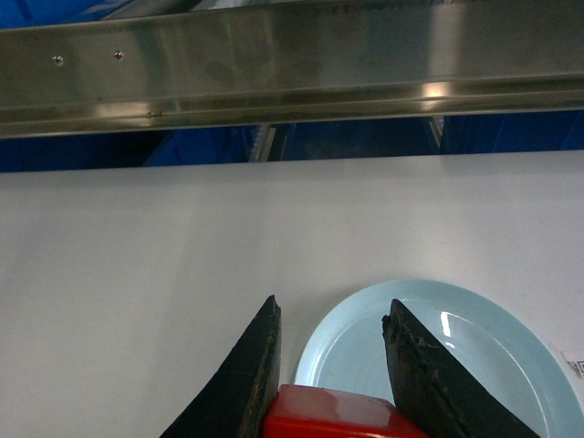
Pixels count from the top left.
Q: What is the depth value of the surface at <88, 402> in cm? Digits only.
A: 28.2
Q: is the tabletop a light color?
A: Yes, the tabletop is white or pale grey.
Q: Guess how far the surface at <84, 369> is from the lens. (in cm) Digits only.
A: 30.1
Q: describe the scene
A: A black two-fingered gripper is over a pale table, with a red object between its fingers at the bottom edge of the view. A round light blue plate lies beneath it on the table. A shiny metal beam runs across the top, with dark blue areas behind it.
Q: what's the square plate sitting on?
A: The plate is round; it's on the table.
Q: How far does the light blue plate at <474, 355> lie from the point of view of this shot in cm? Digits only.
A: 26.8
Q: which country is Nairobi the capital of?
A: Nairobi is the capital of Kenya.
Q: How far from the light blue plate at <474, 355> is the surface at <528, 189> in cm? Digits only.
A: 20.2
